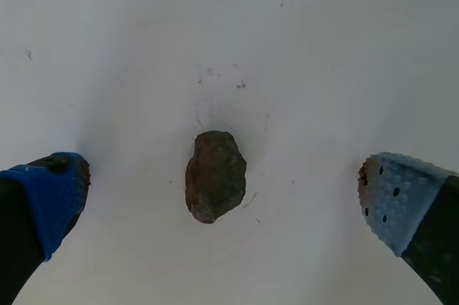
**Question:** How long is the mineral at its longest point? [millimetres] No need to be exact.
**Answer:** 28 millimeters

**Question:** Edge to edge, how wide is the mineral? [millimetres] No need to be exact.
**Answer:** 19 millimeters

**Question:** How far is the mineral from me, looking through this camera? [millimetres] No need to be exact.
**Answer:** 103 millimeters

